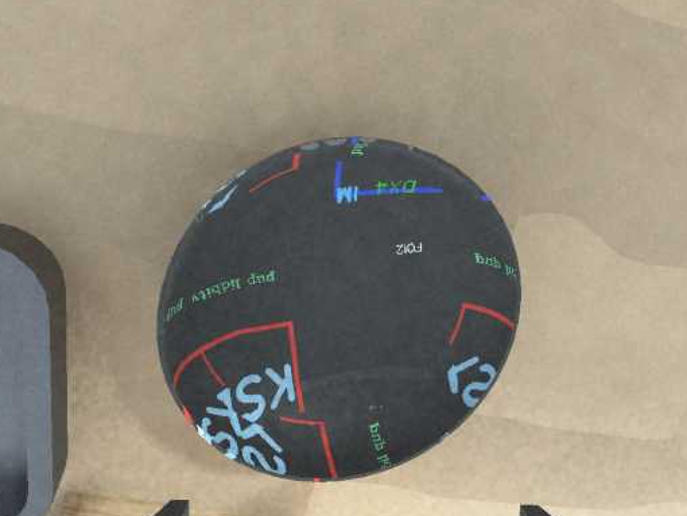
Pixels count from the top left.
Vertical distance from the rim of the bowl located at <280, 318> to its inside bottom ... 2.9 cm
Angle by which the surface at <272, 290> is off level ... 0°
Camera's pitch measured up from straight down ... 23°
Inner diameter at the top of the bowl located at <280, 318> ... 11.1 cm
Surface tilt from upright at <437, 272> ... 59°
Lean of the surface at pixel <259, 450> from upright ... 10°
